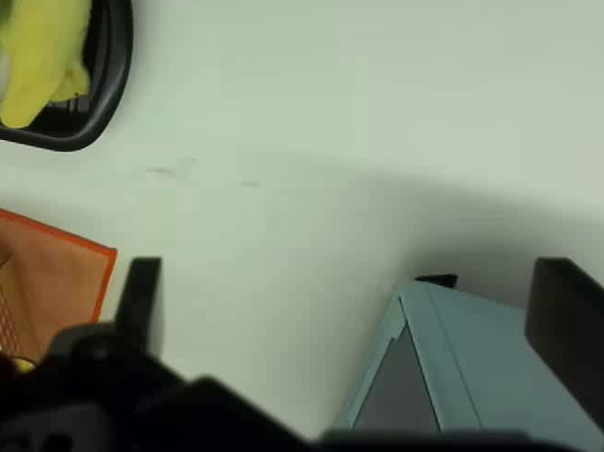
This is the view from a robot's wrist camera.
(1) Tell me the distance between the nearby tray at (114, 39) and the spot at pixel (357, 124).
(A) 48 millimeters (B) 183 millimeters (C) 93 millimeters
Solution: (B) 183 millimeters
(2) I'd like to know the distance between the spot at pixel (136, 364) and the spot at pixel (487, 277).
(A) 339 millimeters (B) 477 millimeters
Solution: (B) 477 millimeters
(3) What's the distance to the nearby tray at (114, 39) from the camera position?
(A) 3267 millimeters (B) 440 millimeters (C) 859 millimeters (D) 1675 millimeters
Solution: (B) 440 millimeters
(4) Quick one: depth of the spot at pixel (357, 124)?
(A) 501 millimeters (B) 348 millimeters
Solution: (A) 501 millimeters
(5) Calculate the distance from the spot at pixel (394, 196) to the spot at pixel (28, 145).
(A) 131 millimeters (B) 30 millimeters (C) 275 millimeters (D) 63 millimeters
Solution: (C) 275 millimeters
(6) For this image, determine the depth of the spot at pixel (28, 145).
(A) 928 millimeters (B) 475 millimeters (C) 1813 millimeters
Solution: (B) 475 millimeters
